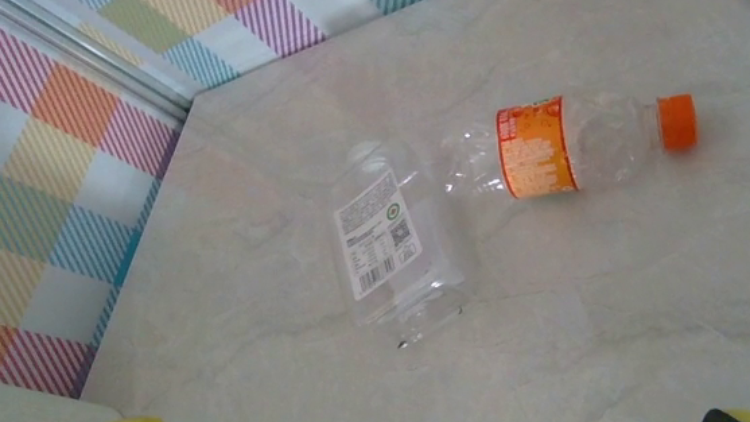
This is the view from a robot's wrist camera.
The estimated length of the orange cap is 31 mm.
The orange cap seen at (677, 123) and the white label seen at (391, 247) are 190 mm apart.
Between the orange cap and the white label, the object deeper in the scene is the white label.
